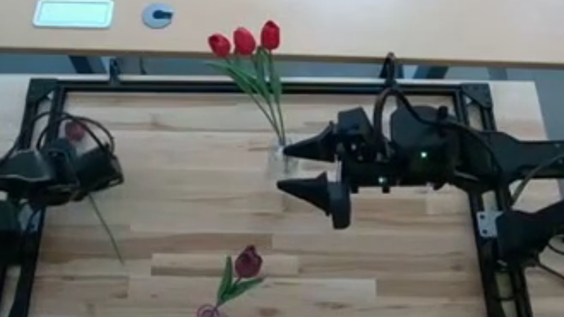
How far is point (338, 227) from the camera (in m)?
0.679
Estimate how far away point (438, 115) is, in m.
0.621
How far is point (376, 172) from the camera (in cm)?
69.5
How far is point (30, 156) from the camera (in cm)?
84.9
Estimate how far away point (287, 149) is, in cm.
77.4
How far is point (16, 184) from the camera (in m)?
0.823
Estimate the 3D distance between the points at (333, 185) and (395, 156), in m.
0.092
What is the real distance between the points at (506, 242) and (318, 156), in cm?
38.2
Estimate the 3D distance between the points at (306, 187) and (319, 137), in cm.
9.0
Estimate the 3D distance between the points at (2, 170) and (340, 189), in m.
0.496
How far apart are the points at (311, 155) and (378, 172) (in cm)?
11.5
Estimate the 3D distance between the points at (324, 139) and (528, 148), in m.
0.254
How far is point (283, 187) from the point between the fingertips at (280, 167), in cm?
3.9
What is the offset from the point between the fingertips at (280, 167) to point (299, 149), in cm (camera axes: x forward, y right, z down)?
1.7, 2.8, -2.4
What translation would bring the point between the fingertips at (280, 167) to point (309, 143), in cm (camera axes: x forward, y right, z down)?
0.8, 4.1, -3.4
